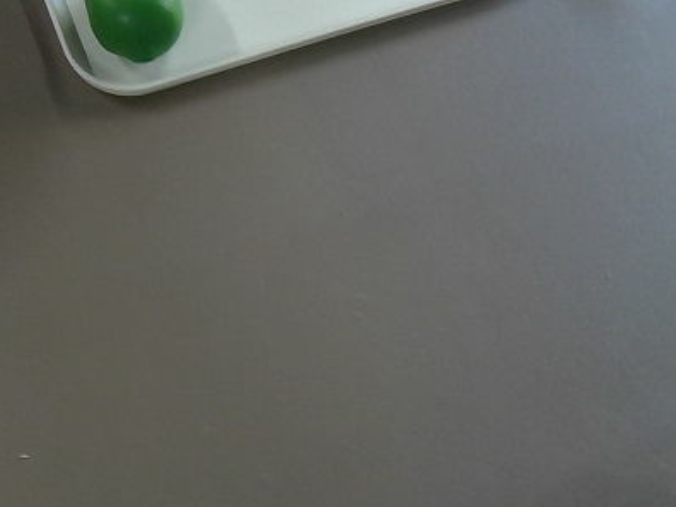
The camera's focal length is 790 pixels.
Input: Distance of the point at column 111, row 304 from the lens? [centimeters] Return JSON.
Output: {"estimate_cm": 37.8}
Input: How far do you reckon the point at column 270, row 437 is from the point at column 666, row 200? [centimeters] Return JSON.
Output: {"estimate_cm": 26.4}
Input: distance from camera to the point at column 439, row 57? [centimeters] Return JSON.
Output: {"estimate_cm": 46.2}
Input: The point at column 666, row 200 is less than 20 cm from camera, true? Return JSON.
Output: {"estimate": false}
